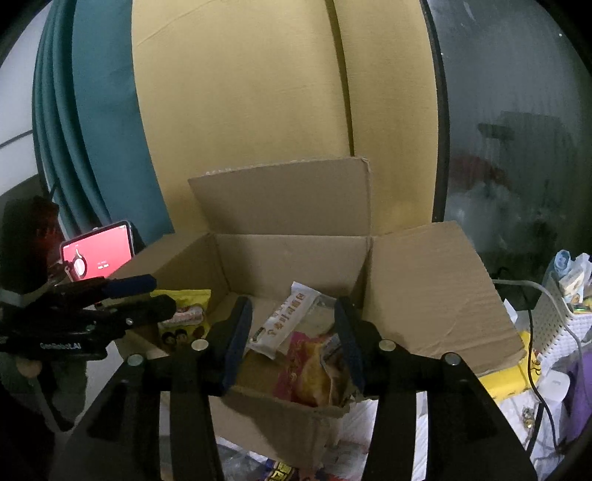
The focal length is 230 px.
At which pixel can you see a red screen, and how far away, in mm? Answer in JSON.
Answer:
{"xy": [97, 251], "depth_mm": 382}

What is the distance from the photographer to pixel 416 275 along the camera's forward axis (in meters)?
0.19

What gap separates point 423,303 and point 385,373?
0.12 metres

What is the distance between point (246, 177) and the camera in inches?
11.20

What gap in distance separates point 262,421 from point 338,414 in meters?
0.05

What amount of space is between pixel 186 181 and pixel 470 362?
39.6 cm

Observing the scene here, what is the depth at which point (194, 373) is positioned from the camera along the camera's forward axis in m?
0.06

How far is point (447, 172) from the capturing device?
0.894 feet

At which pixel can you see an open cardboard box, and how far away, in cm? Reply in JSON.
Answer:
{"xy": [288, 255], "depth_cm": 34.6}

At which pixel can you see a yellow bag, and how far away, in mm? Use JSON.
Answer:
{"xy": [185, 314], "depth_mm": 267}

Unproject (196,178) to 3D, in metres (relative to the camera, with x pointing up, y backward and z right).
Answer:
(0.093, -0.308, -0.143)

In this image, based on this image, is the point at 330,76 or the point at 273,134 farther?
the point at 273,134

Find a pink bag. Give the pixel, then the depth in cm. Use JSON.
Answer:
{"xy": [307, 369], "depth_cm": 17.8}

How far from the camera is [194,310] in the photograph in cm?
27.4

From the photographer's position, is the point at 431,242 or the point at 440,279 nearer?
the point at 440,279

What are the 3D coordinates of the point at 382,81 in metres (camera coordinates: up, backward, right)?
(0.150, -0.163, 0.084)

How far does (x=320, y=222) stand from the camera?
298 mm

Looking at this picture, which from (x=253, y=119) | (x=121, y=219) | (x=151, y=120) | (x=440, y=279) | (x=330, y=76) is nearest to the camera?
(x=440, y=279)

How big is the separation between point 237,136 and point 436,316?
0.28m

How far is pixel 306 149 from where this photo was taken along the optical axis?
0.823 feet

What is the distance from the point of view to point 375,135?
0.667ft

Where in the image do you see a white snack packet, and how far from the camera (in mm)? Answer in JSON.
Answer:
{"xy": [284, 322], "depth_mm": 298}
